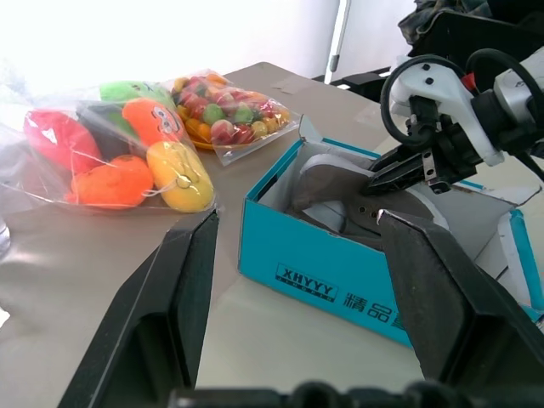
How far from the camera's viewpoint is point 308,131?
1.168 ft

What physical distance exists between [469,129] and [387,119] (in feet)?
0.192

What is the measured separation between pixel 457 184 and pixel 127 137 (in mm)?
341

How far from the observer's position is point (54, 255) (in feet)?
1.046

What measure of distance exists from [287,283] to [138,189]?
7.45 inches

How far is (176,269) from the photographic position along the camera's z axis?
6.8 centimetres

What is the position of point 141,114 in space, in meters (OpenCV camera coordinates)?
(-0.149, -0.106, 0.381)

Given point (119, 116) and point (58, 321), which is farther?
point (119, 116)

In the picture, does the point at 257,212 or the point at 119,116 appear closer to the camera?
the point at 257,212

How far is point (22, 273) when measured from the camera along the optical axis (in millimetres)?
301

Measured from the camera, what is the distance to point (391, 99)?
0.842 feet

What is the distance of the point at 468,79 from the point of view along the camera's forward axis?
0.822 ft

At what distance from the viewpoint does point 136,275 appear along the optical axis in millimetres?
69

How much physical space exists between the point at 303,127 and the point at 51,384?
1.010 feet

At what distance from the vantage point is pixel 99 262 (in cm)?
31.5

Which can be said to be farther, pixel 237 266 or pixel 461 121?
pixel 237 266

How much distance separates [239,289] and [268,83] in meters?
0.518

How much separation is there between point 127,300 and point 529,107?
272 mm

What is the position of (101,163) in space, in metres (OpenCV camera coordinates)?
(-0.180, -0.046, 0.352)

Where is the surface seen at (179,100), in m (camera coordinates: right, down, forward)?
(-0.139, -0.161, 0.504)

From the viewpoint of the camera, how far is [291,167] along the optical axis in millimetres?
344
